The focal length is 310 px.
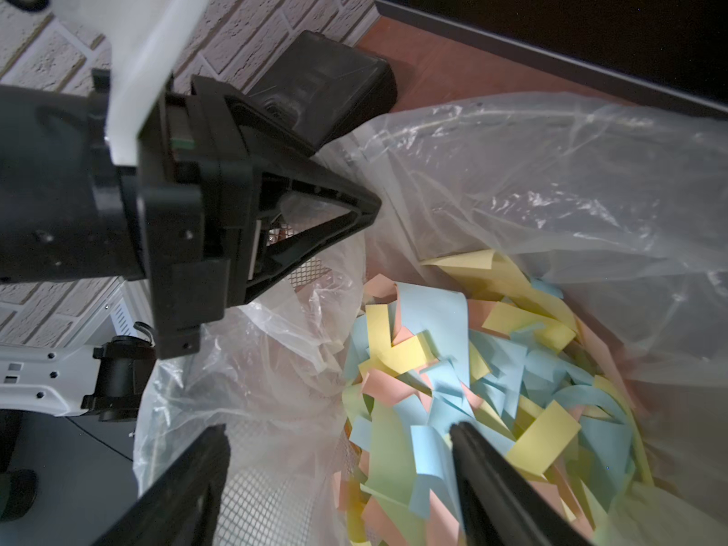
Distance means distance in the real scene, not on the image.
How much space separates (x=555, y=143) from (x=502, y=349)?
0.13 m

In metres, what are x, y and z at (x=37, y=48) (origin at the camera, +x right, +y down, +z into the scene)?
(-0.444, -0.285, 0.376)

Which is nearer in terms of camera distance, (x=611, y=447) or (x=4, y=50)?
(x=611, y=447)

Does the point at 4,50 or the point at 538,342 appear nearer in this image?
the point at 538,342

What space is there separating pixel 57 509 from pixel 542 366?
732 millimetres

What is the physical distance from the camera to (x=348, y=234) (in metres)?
0.16

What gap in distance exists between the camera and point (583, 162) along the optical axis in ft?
0.37

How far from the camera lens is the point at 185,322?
0.10m

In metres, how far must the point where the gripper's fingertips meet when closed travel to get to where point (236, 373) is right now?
0.08

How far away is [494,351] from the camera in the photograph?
20.4 cm

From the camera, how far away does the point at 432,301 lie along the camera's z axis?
0.21 meters

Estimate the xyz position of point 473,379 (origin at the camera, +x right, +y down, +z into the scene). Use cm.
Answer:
(6.9, 6.3, 20.2)

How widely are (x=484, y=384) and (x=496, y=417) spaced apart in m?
0.02

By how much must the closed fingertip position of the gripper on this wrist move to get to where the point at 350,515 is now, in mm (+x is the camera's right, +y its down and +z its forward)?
(-3, 100, 109)

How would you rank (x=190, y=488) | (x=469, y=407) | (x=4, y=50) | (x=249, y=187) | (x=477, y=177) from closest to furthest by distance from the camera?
(x=190, y=488), (x=249, y=187), (x=477, y=177), (x=469, y=407), (x=4, y=50)

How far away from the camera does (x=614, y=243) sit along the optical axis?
4.86 inches

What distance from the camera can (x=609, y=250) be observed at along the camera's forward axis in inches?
5.01

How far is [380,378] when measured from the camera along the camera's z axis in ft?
0.70

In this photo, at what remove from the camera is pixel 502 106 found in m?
0.12

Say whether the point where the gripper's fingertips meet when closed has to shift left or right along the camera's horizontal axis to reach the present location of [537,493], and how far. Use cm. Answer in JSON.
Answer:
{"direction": "right", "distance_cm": 4.5}

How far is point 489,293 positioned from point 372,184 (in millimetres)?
118

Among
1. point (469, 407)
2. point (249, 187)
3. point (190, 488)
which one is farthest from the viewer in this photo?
point (469, 407)

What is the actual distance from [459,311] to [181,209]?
0.17 m

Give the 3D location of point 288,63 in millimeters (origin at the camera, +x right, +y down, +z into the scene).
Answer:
(-130, -330, 505)

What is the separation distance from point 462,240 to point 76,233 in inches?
7.07

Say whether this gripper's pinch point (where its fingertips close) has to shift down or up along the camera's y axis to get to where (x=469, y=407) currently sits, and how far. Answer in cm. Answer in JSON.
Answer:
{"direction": "down", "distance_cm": 2.6}

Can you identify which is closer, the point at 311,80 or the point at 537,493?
the point at 537,493
